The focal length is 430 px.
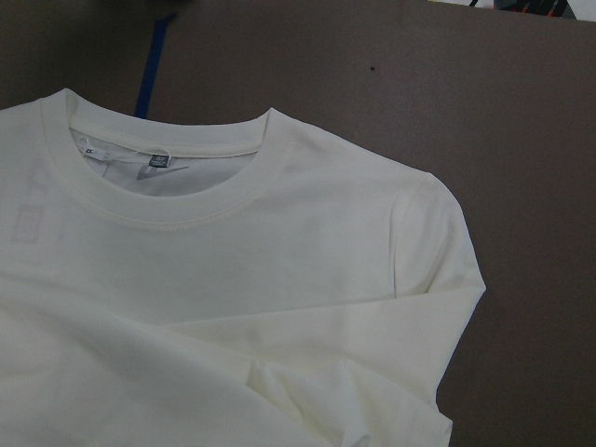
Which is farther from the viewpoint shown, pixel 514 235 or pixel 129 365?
pixel 514 235

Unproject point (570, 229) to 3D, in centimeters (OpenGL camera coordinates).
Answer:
(21.4, -0.6, -34.0)

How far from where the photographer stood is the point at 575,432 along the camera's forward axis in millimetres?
298

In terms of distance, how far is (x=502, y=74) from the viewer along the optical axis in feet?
1.23

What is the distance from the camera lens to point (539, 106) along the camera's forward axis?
1.212 ft

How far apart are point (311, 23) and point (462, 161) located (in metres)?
0.18

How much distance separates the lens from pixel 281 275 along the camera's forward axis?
31.7cm

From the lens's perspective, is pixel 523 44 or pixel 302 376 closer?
pixel 302 376

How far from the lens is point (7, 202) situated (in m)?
0.32

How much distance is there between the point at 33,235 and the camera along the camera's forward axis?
315 mm

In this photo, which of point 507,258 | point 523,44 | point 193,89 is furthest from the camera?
point 523,44

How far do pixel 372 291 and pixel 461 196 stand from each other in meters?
0.11

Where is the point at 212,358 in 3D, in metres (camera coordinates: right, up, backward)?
(-0.060, -0.094, -0.299)

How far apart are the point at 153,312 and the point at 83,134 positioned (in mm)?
152

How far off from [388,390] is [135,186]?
23.6 cm

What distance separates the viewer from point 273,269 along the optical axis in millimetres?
318

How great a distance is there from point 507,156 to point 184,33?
0.29 meters

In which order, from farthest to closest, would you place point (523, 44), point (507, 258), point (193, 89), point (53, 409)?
point (523, 44), point (193, 89), point (507, 258), point (53, 409)

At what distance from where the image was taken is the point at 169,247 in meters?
0.32

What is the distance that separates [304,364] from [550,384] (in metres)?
0.18

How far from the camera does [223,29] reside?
374 mm

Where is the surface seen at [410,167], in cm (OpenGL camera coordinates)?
(8.9, 4.4, -34.6)

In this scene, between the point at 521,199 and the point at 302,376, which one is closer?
the point at 302,376
